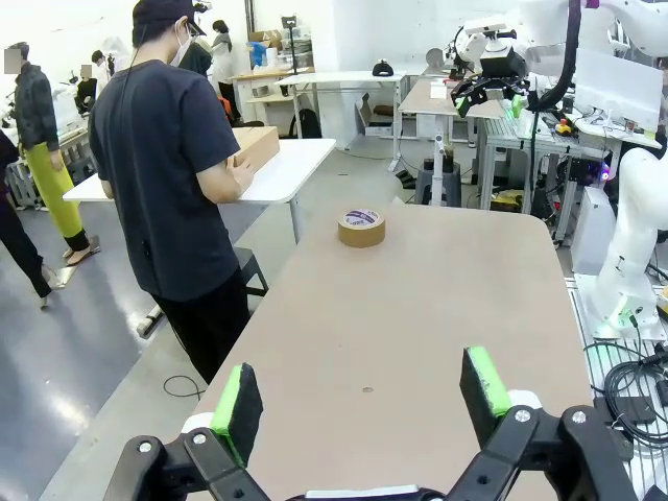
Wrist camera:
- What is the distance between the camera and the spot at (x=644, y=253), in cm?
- 63.2 cm
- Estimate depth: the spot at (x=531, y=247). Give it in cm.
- 79.3 cm
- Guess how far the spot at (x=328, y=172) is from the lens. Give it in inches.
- 145.1 in
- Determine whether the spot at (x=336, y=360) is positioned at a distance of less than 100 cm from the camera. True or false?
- true
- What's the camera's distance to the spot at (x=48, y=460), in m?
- 1.205 m
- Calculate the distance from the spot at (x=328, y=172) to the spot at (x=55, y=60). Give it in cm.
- 368.0 cm
